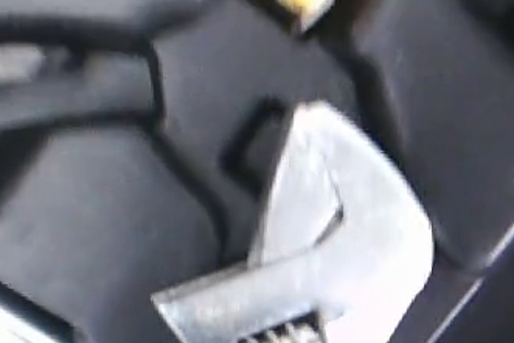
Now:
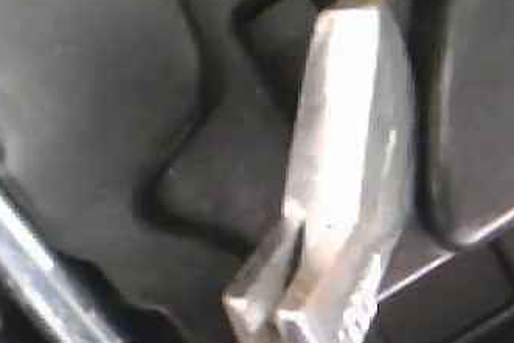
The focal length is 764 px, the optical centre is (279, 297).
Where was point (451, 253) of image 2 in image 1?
[481, 277]
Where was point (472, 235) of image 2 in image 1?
[490, 256]
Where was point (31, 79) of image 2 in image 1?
[84, 272]
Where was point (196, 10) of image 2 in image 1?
[187, 170]
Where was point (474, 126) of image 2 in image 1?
[447, 169]
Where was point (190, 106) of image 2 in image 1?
[209, 244]
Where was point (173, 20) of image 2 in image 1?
[171, 186]
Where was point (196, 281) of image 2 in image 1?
out of view
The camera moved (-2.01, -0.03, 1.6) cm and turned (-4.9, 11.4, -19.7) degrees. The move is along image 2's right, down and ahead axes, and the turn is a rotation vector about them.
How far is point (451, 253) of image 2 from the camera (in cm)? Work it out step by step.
In image 1: (481, 277)
Lens distortion: small
Corrected for the turn = (481, 277) rotated by (4.9, -11.4, 19.7) degrees = (334, 256)
Disparity in x = 334 - 451 = -117 px
Pixels from centre = 334 - 279 = 55 px
Depth = (focal length * move right - pixels from centre * move ahead) / disparity = (764 * (-2.01) - 55 * 1.6) / (-117) = (-1535.64 - 88) / (-117) = -1623.64 / (-117) = 13.9 cm
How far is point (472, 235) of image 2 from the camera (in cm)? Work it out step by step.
In image 1: (490, 256)
Lens distortion: small
Corrected for the turn = (490, 256) rotated by (4.9, -11.4, 19.7) degrees = (349, 240)
Disparity in x = 349 - 472 = -123 px
Pixels from centre = 349 - 279 = 70 px
Depth = (focal length * move right - pixels from centre * move ahead) / disparity = (764 * (-2.01) - 70 * 1.6) / (-123) = (-1535.64 - 112) / (-123) = -1647.64 / (-123) = 13.4 cm
